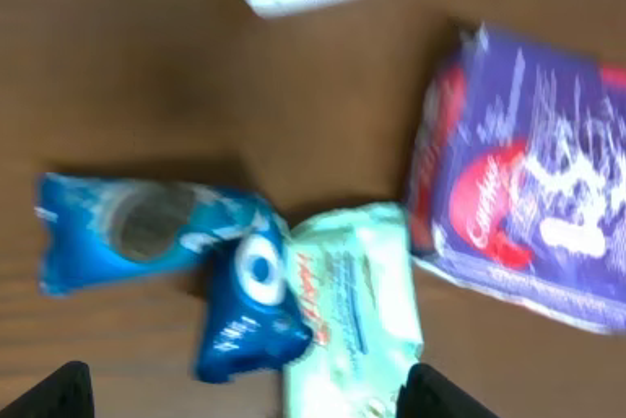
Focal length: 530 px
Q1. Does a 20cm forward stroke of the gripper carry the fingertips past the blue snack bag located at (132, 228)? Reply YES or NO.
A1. YES

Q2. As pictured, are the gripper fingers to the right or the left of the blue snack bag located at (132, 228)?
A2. right

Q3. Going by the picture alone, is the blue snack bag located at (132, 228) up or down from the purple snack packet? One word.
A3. down

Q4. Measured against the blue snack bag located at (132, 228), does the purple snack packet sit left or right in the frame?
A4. right

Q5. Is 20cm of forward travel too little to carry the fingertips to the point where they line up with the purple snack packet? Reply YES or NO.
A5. NO

